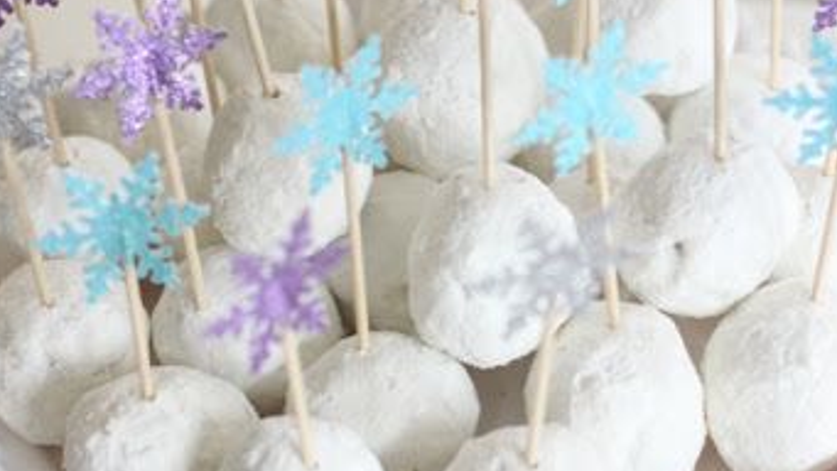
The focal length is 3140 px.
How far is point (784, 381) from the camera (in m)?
0.700
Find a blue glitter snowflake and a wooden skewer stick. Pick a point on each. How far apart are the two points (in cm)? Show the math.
Blue glitter snowflake: pixel (121, 226), depth ≈ 67.2 cm
Wooden skewer stick: pixel (484, 62), depth ≈ 68.5 cm
Difference in the image plane ≈ 8.6 cm
Depth difference = 68.5 − 67.2 = 1.3 cm
Straight-line distance = √(difference in the image plane² + depth difference²) = √(8.6² + 1.3²) = 8.7 cm
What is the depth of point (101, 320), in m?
0.738
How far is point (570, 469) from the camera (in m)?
0.674
